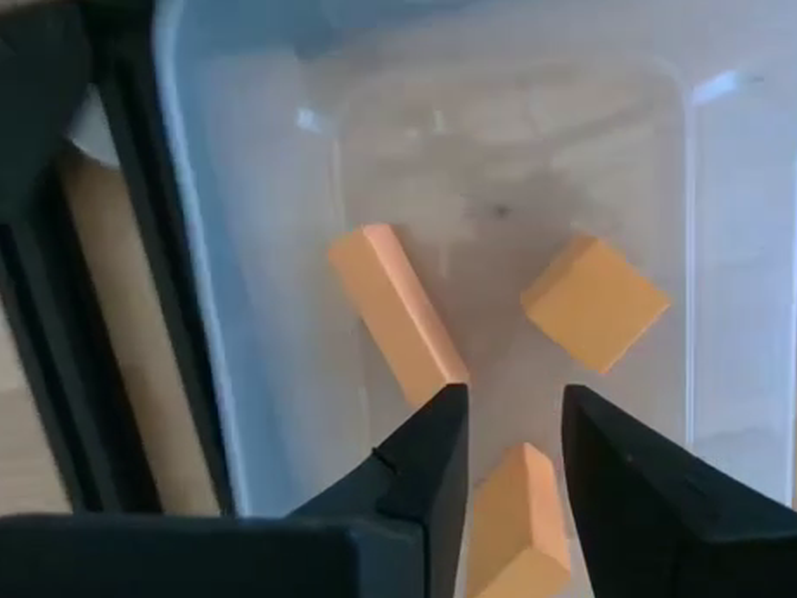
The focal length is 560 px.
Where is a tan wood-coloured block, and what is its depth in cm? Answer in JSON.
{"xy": [592, 303], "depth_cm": 17.3}
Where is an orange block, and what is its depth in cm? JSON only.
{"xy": [369, 260], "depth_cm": 17.7}
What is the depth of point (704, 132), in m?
0.19
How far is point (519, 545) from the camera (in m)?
0.16
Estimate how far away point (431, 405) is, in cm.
9.6
